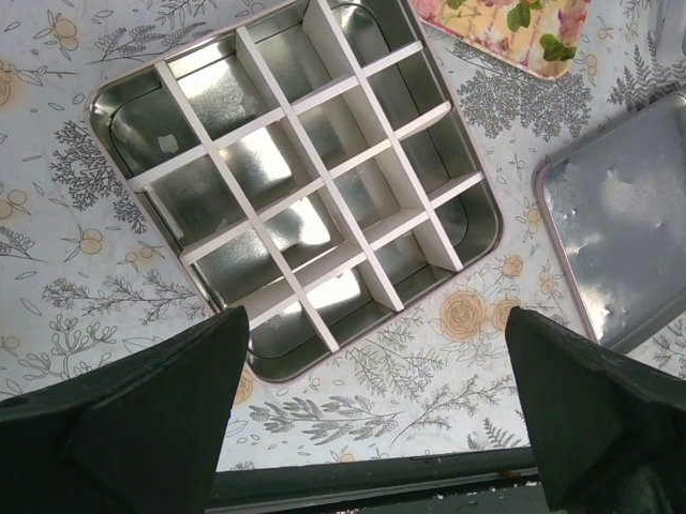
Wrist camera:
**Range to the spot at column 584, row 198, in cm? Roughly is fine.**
Around 36 centimetres.

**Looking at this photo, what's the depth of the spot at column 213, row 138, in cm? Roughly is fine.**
Roughly 29 centimetres from the viewpoint.

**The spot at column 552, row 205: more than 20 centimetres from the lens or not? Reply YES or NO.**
YES

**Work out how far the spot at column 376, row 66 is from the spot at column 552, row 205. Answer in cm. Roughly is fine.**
About 19 centimetres apart.

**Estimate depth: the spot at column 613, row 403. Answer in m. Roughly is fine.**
Roughly 0.08 metres from the viewpoint.

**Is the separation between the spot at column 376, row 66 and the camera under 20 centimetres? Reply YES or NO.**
NO

